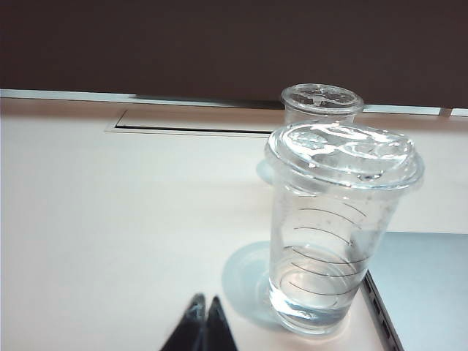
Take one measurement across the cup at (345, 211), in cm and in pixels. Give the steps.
Actual size ≈ 13.6 cm
Edge pixels: (343, 123), (349, 307)
Apparent size = √((349 - 343)² + (307 - 123)²) = 184 px
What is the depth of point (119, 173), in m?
0.451
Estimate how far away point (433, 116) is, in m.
0.758
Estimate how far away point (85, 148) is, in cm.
50.7
